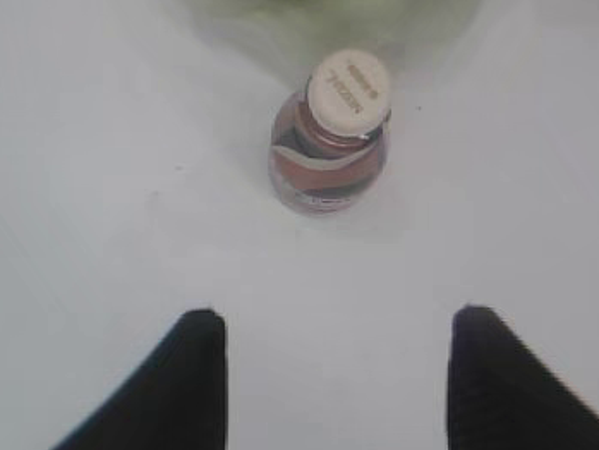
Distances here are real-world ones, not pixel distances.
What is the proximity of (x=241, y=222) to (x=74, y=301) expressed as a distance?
0.10m

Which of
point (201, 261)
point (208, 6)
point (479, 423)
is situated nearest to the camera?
point (479, 423)

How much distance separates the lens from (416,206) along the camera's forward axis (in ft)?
1.56

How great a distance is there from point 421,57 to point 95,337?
24.0 cm

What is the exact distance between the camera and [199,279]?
18.27 inches

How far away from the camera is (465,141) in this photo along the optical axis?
482 mm

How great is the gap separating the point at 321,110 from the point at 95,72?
0.676 ft

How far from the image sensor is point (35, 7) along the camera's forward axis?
1.564 feet

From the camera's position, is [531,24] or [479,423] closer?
[479,423]

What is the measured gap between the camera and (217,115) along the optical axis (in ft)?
1.56

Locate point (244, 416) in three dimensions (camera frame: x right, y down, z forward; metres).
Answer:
(-0.029, 0.100, 0.457)

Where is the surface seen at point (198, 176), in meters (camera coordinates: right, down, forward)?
(-0.056, -0.027, 0.470)

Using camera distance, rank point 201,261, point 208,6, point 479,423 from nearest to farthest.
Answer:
1. point 479,423
2. point 208,6
3. point 201,261

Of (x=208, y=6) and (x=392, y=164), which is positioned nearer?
(x=208, y=6)

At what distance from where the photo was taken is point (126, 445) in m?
0.09

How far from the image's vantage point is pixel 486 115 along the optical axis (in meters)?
0.48

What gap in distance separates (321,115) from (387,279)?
173mm

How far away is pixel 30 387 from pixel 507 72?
31.5 centimetres

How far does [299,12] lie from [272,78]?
0.132ft

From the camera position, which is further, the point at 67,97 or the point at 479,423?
the point at 67,97

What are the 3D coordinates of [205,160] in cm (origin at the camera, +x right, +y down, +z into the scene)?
(-5.3, -3.6, 47.1)

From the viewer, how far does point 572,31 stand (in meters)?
0.49

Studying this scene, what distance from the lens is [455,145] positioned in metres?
0.48
